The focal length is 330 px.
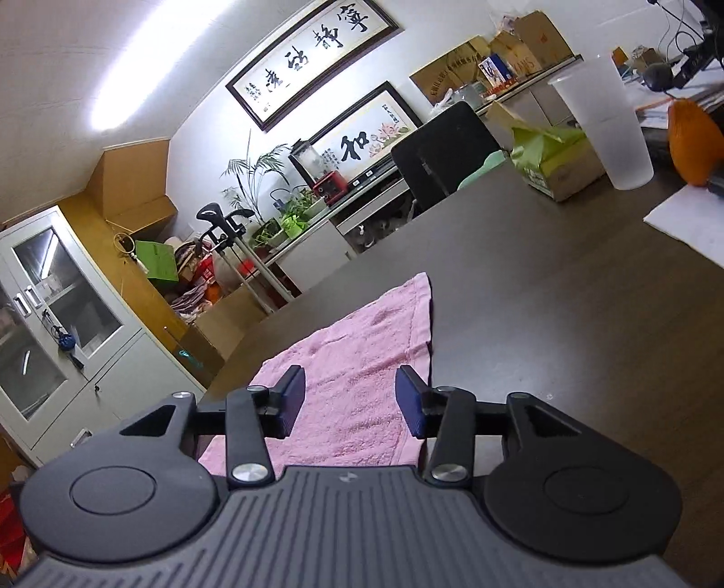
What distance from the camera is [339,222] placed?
5.875 feet

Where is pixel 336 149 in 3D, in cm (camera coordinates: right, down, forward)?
(-10.0, -98.0, 210.9)

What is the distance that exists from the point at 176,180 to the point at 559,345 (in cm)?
285.7

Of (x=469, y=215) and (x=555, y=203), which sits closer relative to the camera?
(x=555, y=203)

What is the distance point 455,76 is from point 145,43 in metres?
1.815

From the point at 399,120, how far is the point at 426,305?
196.2 cm

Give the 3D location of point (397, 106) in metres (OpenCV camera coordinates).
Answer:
(0.291, -1.220, 1.916)

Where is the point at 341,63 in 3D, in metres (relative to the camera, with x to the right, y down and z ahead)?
(-0.069, -1.529, 1.842)

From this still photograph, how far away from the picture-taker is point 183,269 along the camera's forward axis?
2.257 metres

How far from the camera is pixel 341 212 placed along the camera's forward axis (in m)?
1.796

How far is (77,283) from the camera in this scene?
3.762 ft

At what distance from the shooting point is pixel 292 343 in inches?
23.15

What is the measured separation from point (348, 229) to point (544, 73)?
136.0 centimetres

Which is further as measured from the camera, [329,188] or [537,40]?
[329,188]

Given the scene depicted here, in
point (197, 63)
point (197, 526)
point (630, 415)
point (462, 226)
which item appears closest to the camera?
point (197, 526)

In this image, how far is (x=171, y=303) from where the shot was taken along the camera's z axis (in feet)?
7.285

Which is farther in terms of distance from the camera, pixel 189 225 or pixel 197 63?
pixel 189 225

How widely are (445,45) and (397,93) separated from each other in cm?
49.1

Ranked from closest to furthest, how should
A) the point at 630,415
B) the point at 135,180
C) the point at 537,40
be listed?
the point at 630,415 < the point at 537,40 < the point at 135,180

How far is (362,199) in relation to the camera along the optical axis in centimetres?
173.7

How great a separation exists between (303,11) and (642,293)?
250.8 centimetres

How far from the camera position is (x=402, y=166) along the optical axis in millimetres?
1404

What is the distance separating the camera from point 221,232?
1.675 meters
